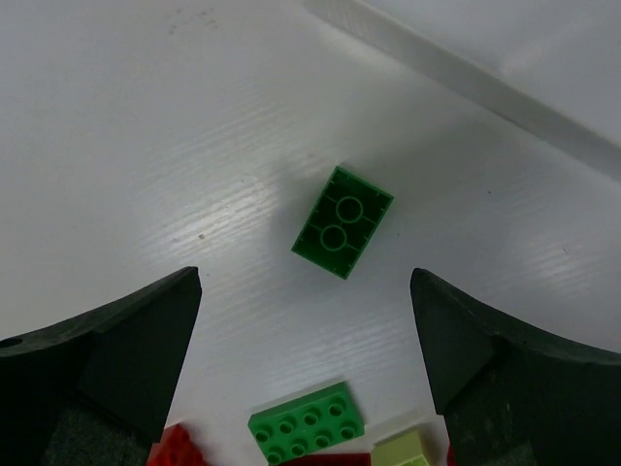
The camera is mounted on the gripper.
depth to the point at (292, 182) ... 0.210 meters
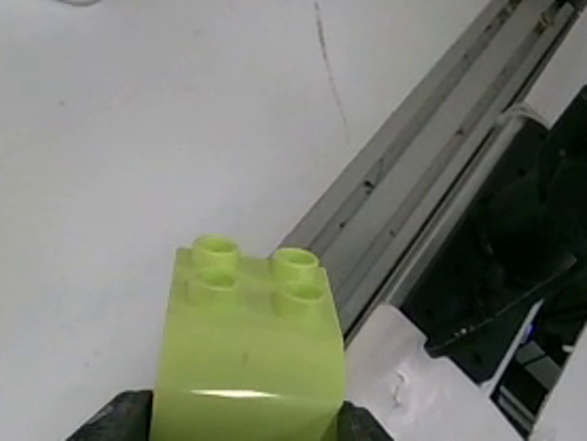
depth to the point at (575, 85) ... 0.638 meters
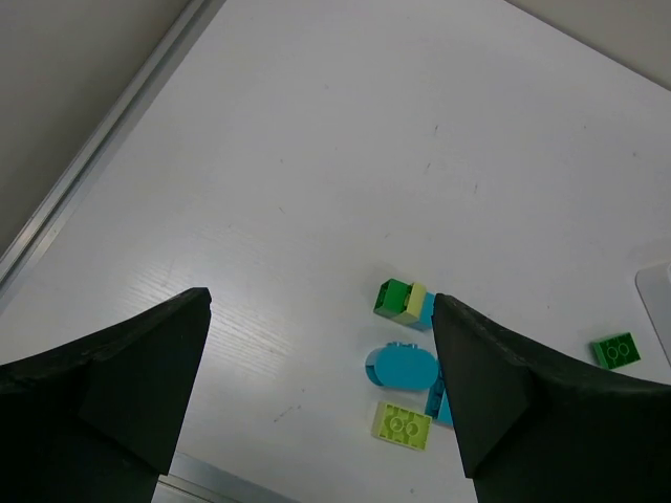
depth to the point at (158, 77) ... 0.448 meters
